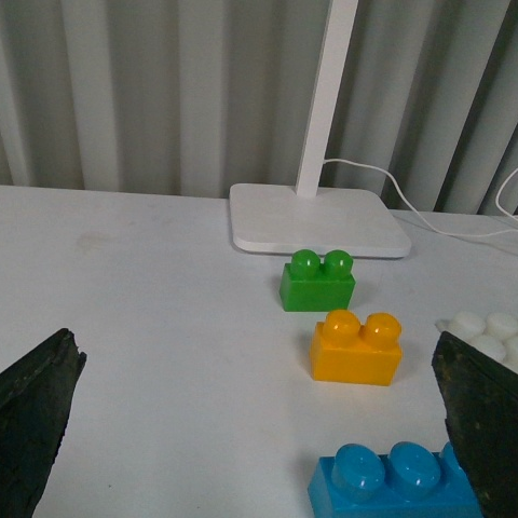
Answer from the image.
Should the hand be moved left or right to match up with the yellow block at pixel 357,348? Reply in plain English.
Relative to the gripper, the yellow block at pixel 357,348 is on the right.

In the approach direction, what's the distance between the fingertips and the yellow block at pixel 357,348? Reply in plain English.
Along where the gripper points, the separation between its tips and the yellow block at pixel 357,348 is 0.18 meters.

